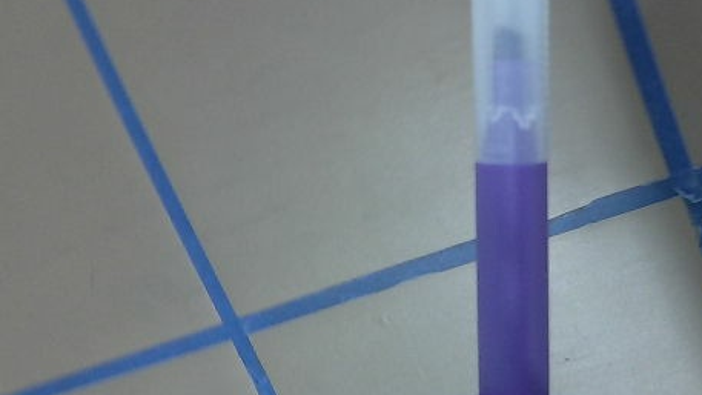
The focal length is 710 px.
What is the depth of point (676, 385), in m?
0.330
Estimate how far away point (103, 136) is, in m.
0.367
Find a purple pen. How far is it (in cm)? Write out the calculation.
Pixel: (507, 5)
Edges: (479, 266), (548, 266)
Size in the image = 548 − 479 = 69 px
True size ≈ 1.4 cm
Depth = focal length × true size / size in the image = 710 × 1.4 / 69 = 14.4 cm
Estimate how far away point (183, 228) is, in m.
0.370
